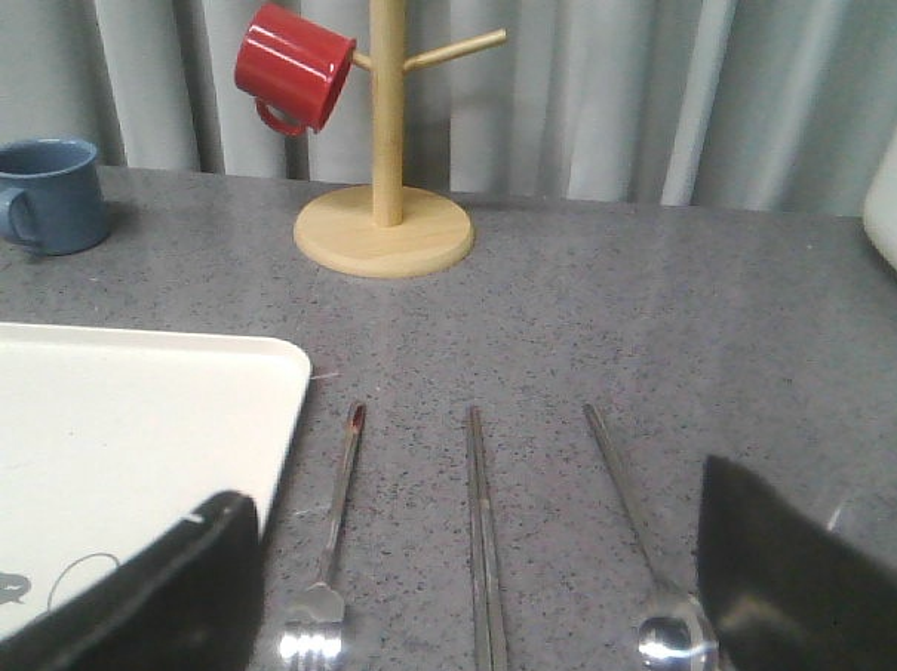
If the image were rotated 90 degrees counterclockwise, would the spoon at (676, 636) be above or below the fork at (312, 643)?

above

If the fork at (312, 643) were shoved straight toward the spoon at (676, 636), which way would it slide in the camera's view, right or left?

right

